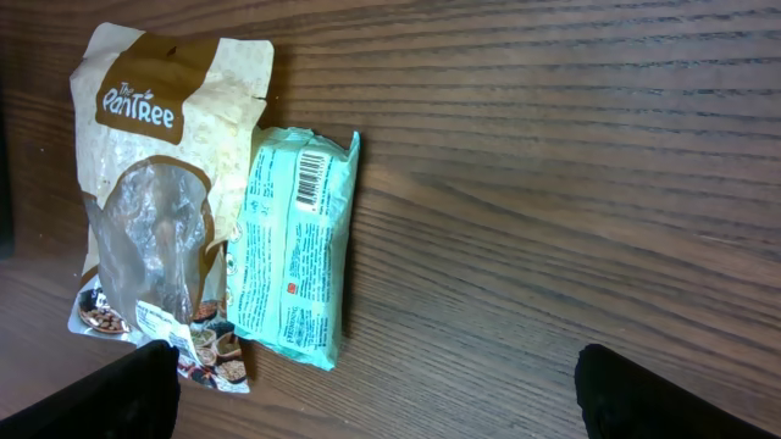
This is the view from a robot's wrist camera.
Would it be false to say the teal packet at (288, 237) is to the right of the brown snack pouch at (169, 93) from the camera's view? no
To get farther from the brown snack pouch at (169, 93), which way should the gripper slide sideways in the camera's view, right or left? right
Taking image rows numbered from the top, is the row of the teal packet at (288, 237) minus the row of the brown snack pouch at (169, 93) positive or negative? positive
